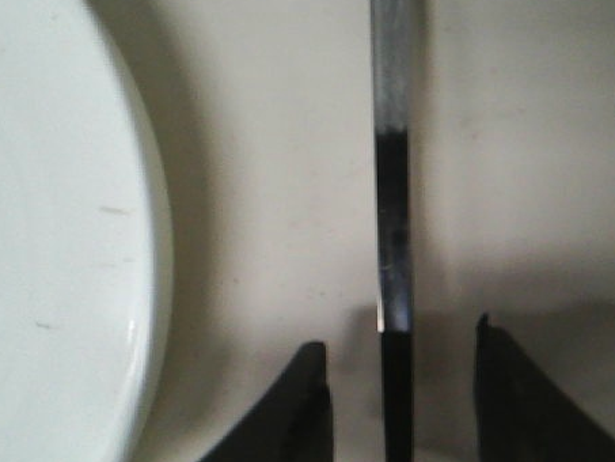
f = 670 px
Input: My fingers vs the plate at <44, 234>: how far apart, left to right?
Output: For the plate at <44, 234>: 7.9 centimeters to the left.
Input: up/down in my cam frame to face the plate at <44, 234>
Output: Up, toward the plate at <44, 234>.
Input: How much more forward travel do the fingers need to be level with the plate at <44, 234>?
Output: 3.7 centimeters or so.
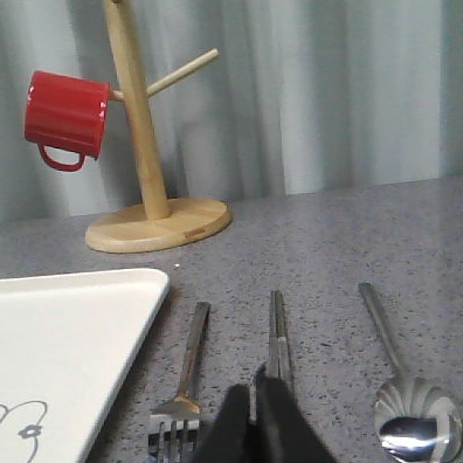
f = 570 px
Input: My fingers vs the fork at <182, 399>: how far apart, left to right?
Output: For the fork at <182, 399>: 3.5 centimeters to the left.
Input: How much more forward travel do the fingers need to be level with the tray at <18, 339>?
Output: 25.1 centimeters or so.
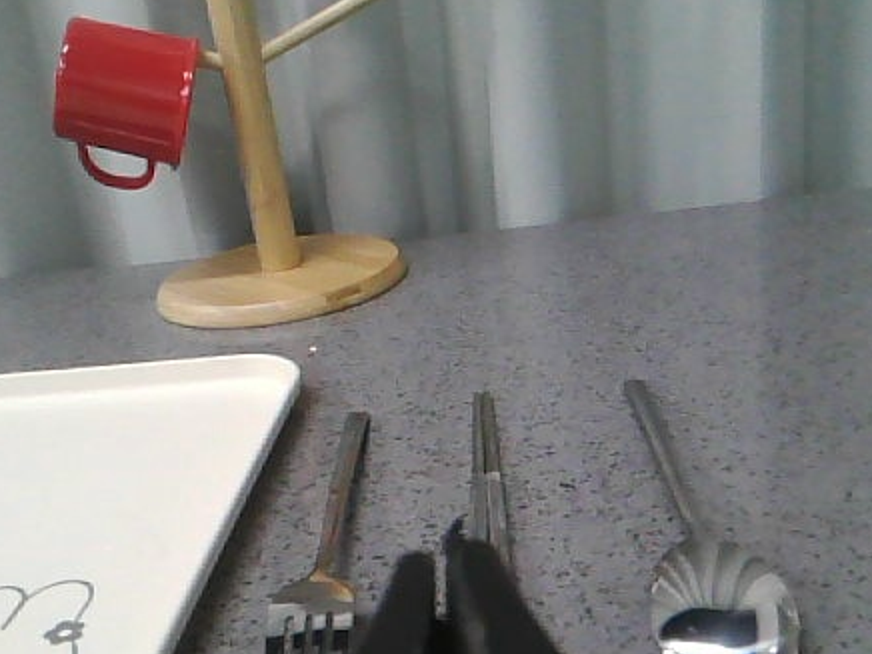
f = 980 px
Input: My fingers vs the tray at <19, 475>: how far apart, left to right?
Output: For the tray at <19, 475>: 16.9 centimeters to the left.
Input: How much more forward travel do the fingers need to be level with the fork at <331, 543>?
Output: 17.7 centimeters or so.
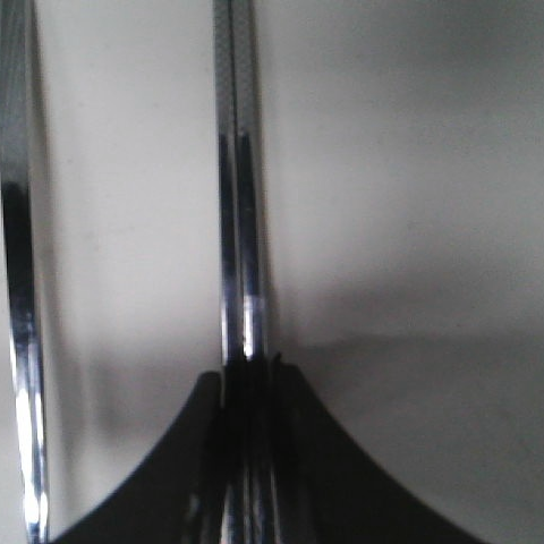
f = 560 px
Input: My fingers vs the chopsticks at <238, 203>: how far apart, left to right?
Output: For the chopsticks at <238, 203>: 0.4 centimeters to the left.
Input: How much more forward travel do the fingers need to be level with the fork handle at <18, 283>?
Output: 2.5 centimeters or so.
